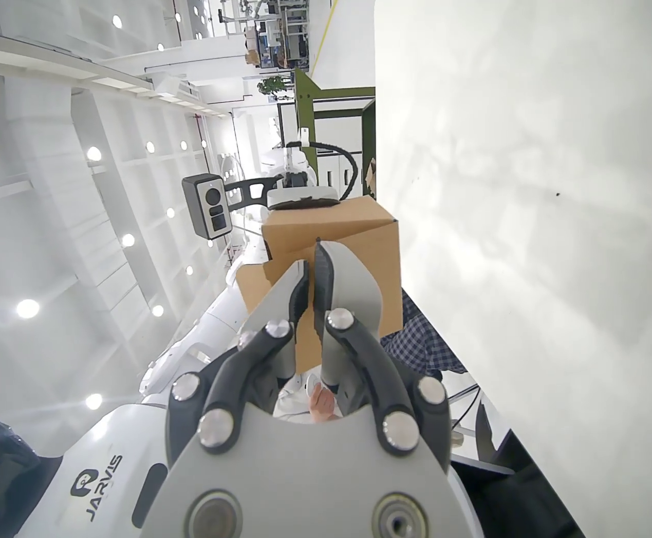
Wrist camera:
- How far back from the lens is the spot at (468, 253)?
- 31.6 cm
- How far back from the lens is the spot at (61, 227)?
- 297.5 cm
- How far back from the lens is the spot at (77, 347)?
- 323.7 cm
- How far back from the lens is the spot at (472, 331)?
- 34.0 cm
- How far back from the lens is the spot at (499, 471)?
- 54.7 cm
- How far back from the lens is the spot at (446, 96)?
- 29.6 cm
